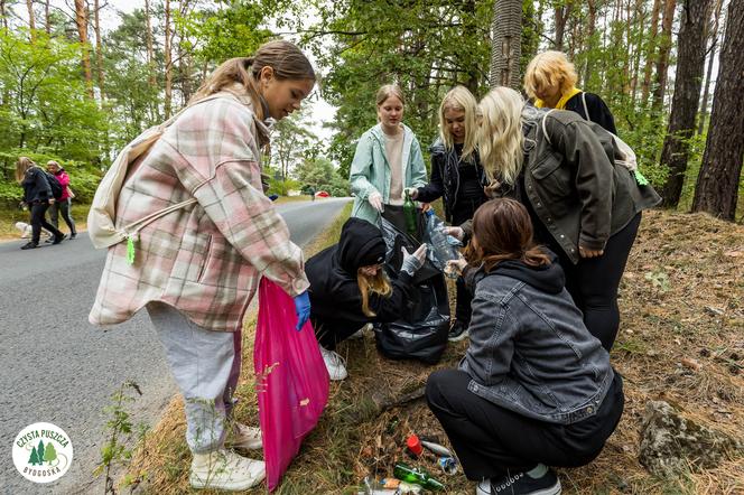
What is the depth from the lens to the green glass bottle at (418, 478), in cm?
167.0
